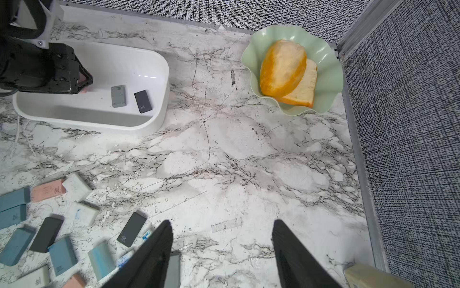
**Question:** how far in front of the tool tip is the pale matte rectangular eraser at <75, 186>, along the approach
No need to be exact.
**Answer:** 16 cm

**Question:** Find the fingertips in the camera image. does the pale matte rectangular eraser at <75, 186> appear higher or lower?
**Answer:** higher

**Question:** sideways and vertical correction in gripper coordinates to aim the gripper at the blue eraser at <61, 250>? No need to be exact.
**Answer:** left by 26 cm and down by 17 cm

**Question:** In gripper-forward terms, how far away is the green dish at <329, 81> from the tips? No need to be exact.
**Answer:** 32 cm

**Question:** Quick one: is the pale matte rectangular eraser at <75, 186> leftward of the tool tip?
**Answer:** yes

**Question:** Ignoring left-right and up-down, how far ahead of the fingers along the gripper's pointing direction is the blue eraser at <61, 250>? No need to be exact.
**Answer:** 9 cm

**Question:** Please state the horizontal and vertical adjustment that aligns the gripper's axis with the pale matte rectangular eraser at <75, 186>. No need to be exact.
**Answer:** left by 27 cm and down by 11 cm

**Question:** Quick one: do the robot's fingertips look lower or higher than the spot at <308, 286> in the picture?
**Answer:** higher

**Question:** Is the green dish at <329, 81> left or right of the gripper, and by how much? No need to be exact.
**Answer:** right by 24 cm

